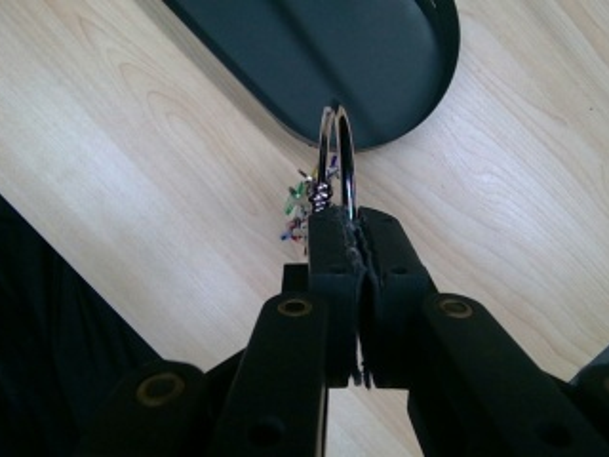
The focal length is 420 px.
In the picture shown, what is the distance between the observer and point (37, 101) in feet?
1.055

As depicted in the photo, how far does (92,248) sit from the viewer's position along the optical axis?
0.329 metres

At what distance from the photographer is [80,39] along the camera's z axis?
12.52 inches

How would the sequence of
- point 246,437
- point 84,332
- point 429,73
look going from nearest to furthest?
point 246,437
point 429,73
point 84,332

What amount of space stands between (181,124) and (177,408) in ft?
0.978

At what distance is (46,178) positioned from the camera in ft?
1.069

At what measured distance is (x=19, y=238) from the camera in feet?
1.147

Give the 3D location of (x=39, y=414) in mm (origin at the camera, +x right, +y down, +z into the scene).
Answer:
(-233, 163, 367)

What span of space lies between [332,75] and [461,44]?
0.104 meters

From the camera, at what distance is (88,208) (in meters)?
0.327

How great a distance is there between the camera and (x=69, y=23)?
31.7cm

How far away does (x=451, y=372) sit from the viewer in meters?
0.060

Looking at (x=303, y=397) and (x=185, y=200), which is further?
(x=185, y=200)

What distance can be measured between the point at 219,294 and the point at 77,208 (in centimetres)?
13.0

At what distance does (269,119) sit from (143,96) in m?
0.098

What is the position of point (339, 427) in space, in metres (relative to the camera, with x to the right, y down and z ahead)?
(0.029, 0.166, 0.343)

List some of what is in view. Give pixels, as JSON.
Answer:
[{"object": "ring", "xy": [345, 158]}]

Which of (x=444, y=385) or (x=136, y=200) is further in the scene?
(x=136, y=200)
